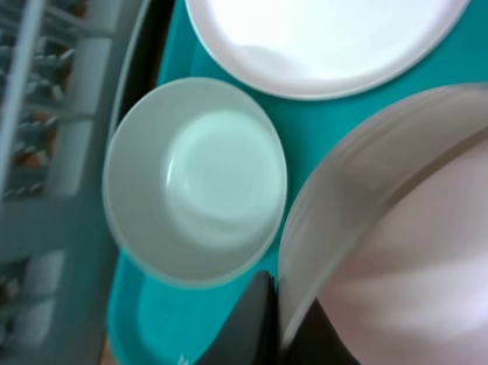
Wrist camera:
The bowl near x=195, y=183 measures 11.5 centimetres across.
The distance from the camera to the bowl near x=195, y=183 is 27.1 centimetres.
